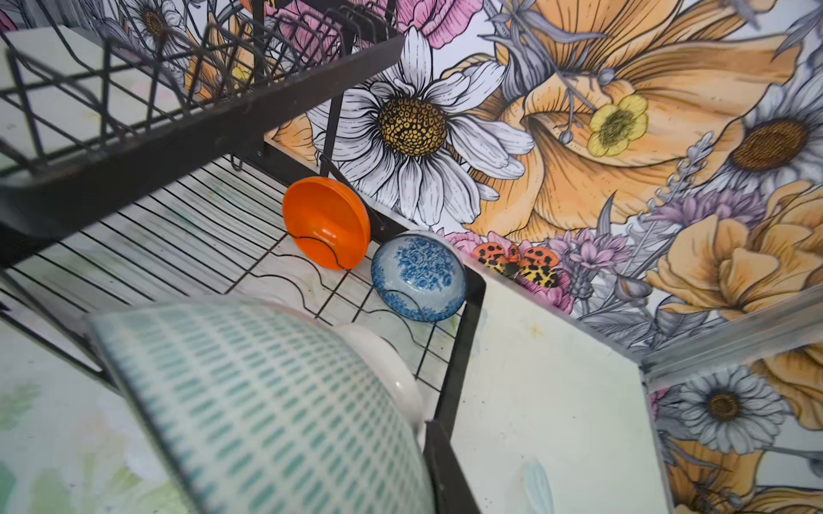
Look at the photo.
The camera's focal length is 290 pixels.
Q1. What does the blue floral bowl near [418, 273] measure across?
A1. 10.7 centimeters

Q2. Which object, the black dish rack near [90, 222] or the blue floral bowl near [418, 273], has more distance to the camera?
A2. The blue floral bowl

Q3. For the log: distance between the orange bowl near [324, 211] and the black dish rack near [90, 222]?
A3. 27.8 centimeters

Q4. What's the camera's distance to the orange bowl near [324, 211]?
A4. 35.5 centimeters

